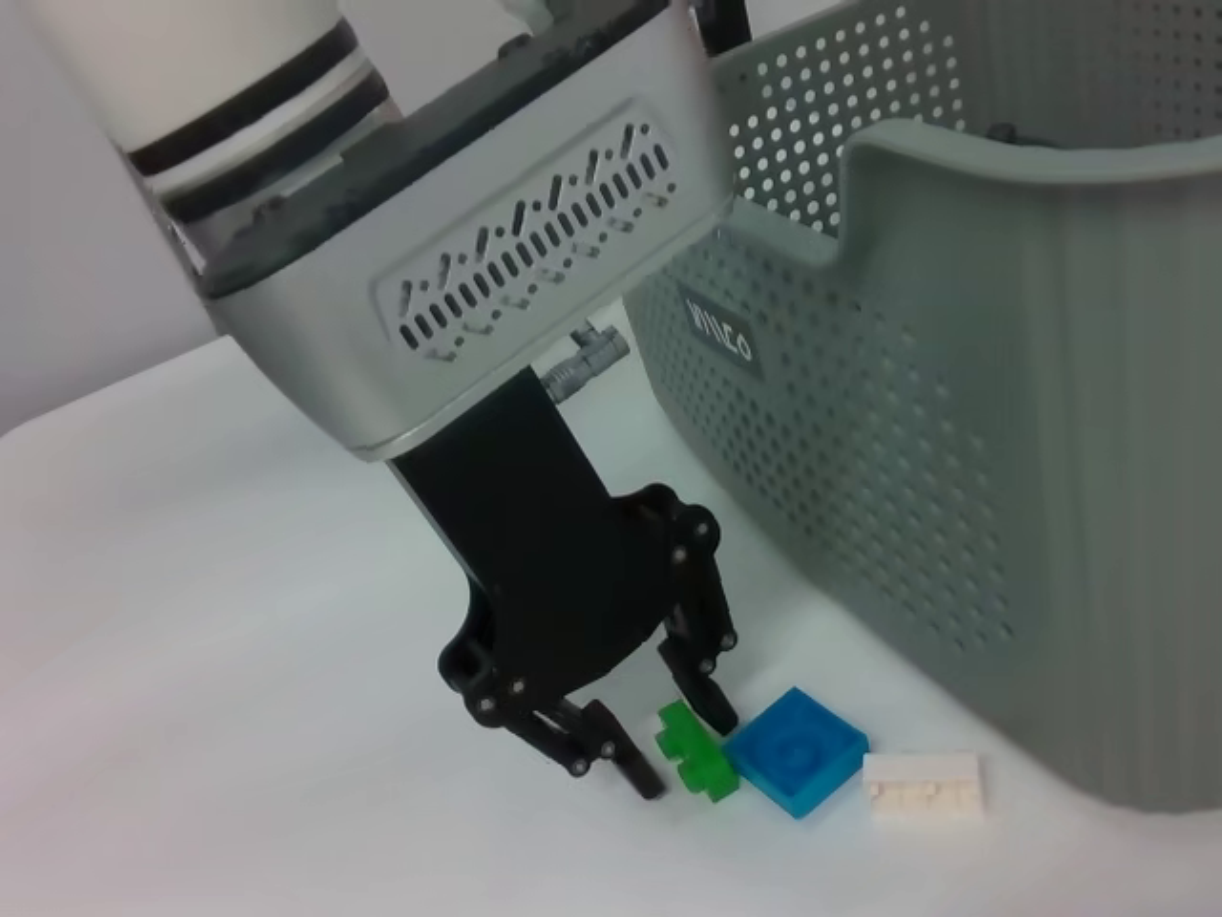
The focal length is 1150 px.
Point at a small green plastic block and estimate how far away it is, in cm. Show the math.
Pixel: (697, 747)
Endpoints: (662, 707), (724, 797)
Size in pixels = √((724 - 662)² + (797 - 707)²) = 109 px
Physical size ≈ 3.5 cm
Depth = focal length × physical size / size in pixels = 1150 × 3.5 / 109 = 36.9 cm
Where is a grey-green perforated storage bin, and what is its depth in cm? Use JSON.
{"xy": [955, 383], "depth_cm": 25.7}
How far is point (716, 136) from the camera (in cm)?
24.7
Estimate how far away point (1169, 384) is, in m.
0.21
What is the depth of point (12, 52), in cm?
65.5
